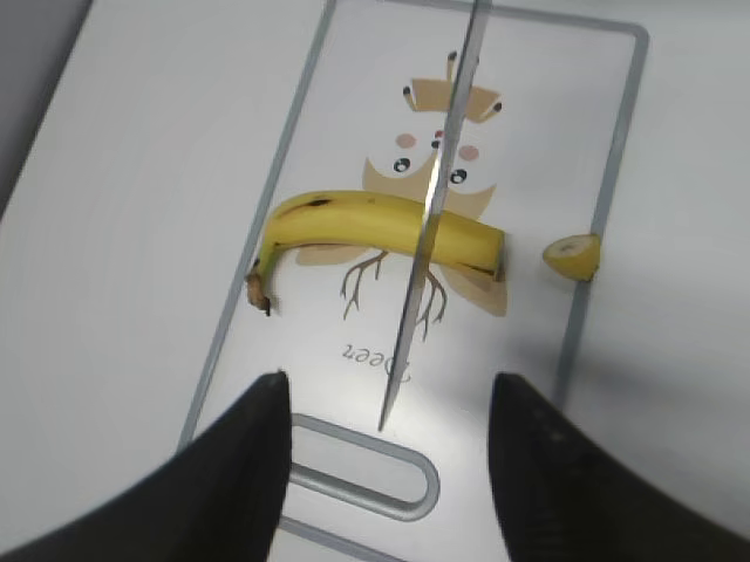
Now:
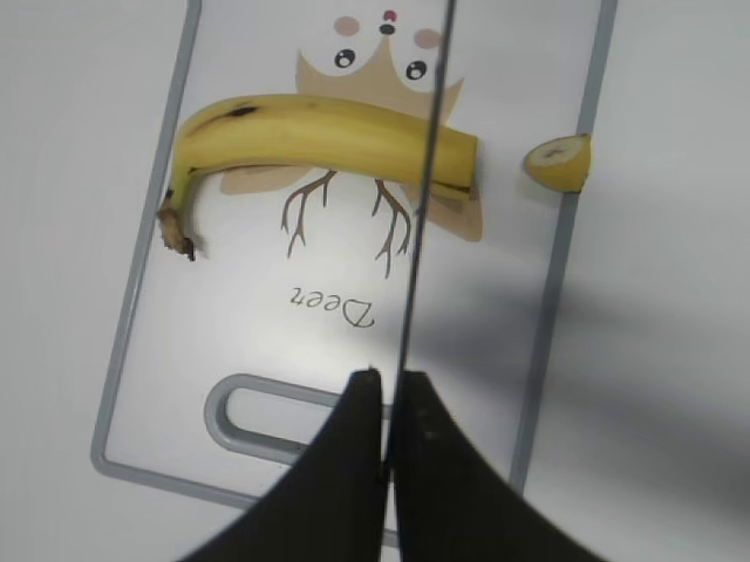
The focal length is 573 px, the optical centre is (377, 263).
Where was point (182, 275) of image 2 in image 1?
[259, 327]
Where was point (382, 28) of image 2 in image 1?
[433, 144]
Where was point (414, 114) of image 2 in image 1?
[453, 210]
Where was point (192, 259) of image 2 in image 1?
[268, 314]
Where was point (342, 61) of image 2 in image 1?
[400, 167]
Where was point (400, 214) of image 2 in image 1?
[437, 290]
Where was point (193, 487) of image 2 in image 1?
hidden
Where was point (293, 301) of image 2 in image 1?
[345, 355]
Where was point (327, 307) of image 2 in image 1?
[372, 362]
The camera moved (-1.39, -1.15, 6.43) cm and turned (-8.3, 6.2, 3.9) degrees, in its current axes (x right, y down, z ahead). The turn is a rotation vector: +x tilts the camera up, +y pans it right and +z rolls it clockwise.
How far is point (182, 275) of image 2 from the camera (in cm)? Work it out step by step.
Match in image 1: (259, 327)
Lens distortion: small
Without the rotation = (259, 327) rotated by (8.3, -6.2, -3.9) degrees = (196, 255)
Parallax in y = 255 − 275 = -20 px
Pixels from centre = 255 − 263 = -8 px
Depth = (focal length × move down − pixels from centre × move ahead) / parallax = (573 × (-1.15) − (-8) × 6.43) / (-20) = (-658.95 − (-51.44)) / (-20) = -607.51 / (-20) = 30.4 cm
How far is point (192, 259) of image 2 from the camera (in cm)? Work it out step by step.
Match in image 1: (268, 314)
Lens distortion: small
Without the rotation = (268, 314) rotated by (8.3, -6.2, -3.9) degrees = (204, 241)
Parallax in y = 241 − 259 = -18 px
Pixels from centre = 241 − 263 = -22 px
Depth = (focal length × move down − pixels from centre × move ahead) / parallax = (573 × (-1.15) − (-22) × 6.43) / (-18) = (-658.95 − (-141.46)) / (-18) = -517.49 / (-18) = 28.7 cm
